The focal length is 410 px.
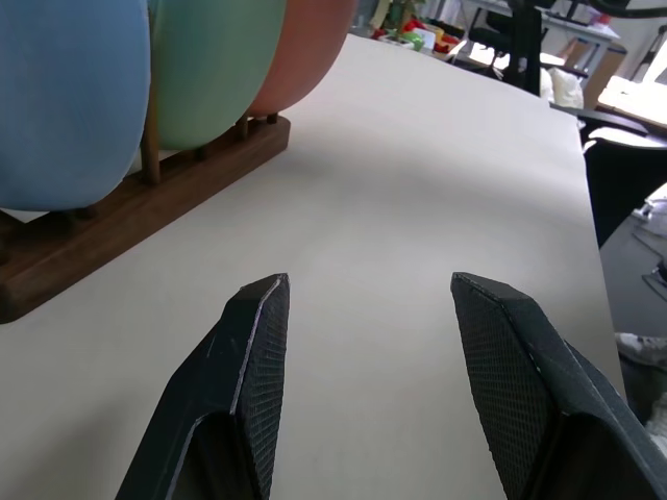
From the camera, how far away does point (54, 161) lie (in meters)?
0.13

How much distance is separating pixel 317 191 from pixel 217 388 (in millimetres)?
220

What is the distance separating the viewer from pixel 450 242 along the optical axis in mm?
261

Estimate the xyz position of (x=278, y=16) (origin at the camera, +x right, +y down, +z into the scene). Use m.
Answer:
(-0.025, -0.106, 0.184)

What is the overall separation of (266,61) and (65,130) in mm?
104

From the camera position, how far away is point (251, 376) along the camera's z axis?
2.61 inches

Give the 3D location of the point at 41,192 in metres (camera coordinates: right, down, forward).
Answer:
(-0.104, -0.021, 0.143)

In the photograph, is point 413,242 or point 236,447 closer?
point 236,447

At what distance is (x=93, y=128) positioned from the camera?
128mm

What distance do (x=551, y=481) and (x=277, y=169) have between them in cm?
25.1

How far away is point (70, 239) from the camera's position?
17.0 cm

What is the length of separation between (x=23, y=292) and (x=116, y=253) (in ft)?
0.14

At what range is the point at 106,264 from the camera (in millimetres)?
186

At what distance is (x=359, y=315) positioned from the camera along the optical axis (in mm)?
195

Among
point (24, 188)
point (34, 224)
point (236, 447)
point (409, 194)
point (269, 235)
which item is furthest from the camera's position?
point (409, 194)

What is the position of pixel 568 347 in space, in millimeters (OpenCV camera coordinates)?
(39, 16, 68)

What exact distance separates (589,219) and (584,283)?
0.329 ft

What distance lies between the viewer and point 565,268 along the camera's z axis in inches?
10.56

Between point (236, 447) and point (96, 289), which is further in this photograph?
point (96, 289)

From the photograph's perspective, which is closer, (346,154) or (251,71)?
(251,71)

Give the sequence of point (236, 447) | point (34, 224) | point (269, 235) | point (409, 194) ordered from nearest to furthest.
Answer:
1. point (236, 447)
2. point (34, 224)
3. point (269, 235)
4. point (409, 194)

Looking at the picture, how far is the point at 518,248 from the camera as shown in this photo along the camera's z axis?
27.4 centimetres

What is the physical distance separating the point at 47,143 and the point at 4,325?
0.247ft
